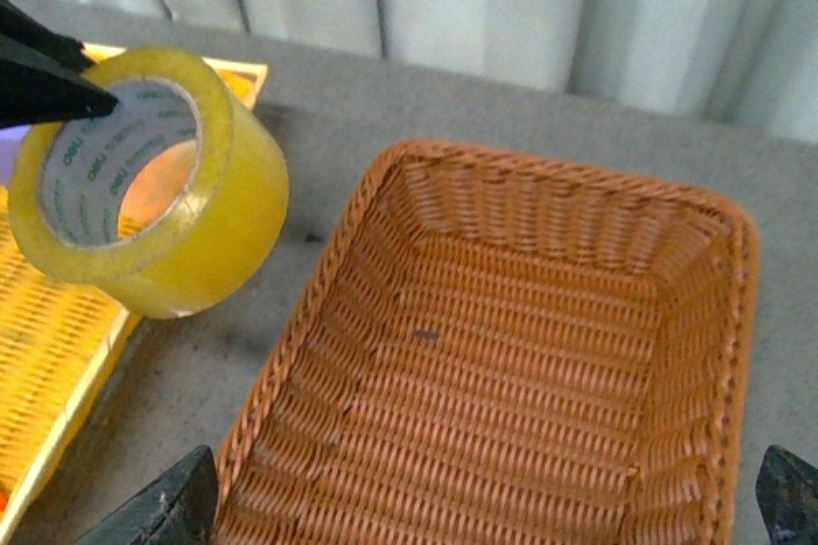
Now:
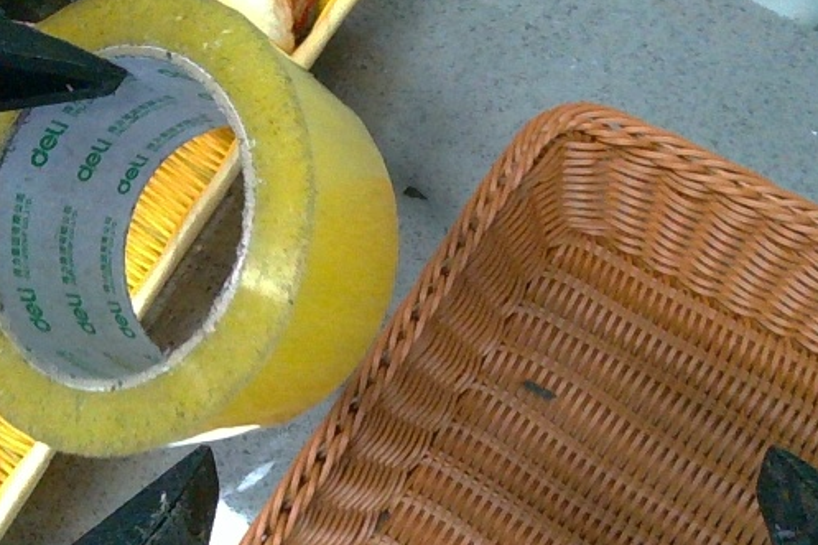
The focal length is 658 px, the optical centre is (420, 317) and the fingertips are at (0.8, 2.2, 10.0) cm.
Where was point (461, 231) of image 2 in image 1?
[343, 226]
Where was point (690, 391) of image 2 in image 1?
[532, 310]
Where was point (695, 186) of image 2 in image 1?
[494, 172]
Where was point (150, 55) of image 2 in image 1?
[133, 81]
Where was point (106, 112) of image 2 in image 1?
[104, 133]
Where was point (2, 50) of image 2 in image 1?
[61, 76]
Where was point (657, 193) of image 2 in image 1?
[474, 186]
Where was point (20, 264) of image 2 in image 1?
[61, 216]
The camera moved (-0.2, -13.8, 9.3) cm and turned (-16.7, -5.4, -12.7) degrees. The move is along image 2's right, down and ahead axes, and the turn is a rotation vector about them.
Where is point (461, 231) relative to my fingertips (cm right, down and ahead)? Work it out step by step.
Same point in image 1: (343, 226)
Lens distortion: small
Without the rotation = (343, 226) rotated by (16.7, 5.4, 12.7) degrees = (447, 9)
Disparity in y = 9 − 231 = -222 px
Pixels from centre = 9 − 317 = -308 px
Depth = (focal length × move down − pixels from centre × move ahead) / disparity = (658 × (-13.8) − (-308) × 9.3) / (-222) = (-9080.4 − (-2864.4)) / (-222) = -6216 / (-222) = 28.0 cm
Right of the camera = (x − centre x) × depth / focal length = (461 − 420) × 28.0 / 658 = 1.7 cm
Down from the camera = (y − centre y) × depth / focal length = (231 − 317) × 28.0 / 658 = -3.7 cm
Offset = (right, down, depth) − fingertips = (1.7, -3.7, 28.0) − (0.8, 2.2, 10.0) = (0.9, -5.9, 18.0) cm
Would the fingertips close on that exact spot? no
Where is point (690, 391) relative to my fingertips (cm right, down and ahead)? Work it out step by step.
Same point in image 1: (532, 310)
Lens distortion: small
Without the rotation = (532, 310) rotated by (16.7, 5.4, 12.7) degrees = (624, 146)
Disparity in y = 146 − 391 = -245 px
Pixels from centre = 146 − 317 = -171 px
Depth = (focal length × move down − pixels from centre × move ahead) / disparity = (658 × (-13.8) − (-171) × 9.3) / (-245) = (-9080.4 − (-1590.3)) / (-245) = -7490.1 / (-245) = 30.6 cm
Right of the camera = (x − centre x) × depth / focal length = (690 − 420) × 30.6 / 658 = 12.6 cm
Down from the camera = (y − centre y) × depth / focal length = (391 − 317) × 30.6 / 658 = 3.4 cm
Offset = (right, down, depth) − fingertips = (12.6, 3.4, 30.6) − (0.8, 2.2, 10.0) = (11.8, 1.2, 20.6) cm
Would the fingertips close on that exact spot? no
